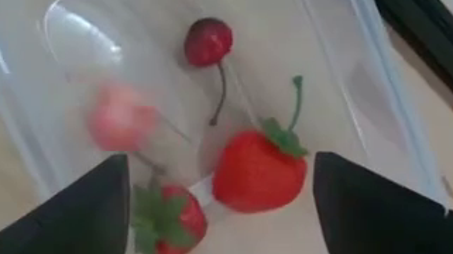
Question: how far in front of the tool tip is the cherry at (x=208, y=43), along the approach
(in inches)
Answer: Measured along the approach axis, the fingertips are short of the cherry at (x=208, y=43) by 4.5 inches.

